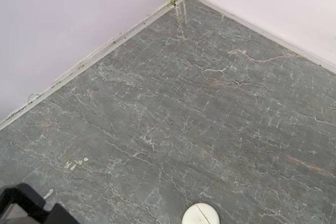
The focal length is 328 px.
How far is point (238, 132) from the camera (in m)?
0.537
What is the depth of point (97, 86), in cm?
62.2
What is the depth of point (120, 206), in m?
0.471
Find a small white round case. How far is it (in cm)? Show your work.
Position in the image: (201, 217)
Edges: (182, 218), (219, 216)
Apparent span = √((219 − 182)² + (218 − 216)²) = 37 px
Real span ≈ 4.8 cm
Distance from the camera = focal length × real span / apparent span = 328 × 4.8 / 37 = 42.6 cm
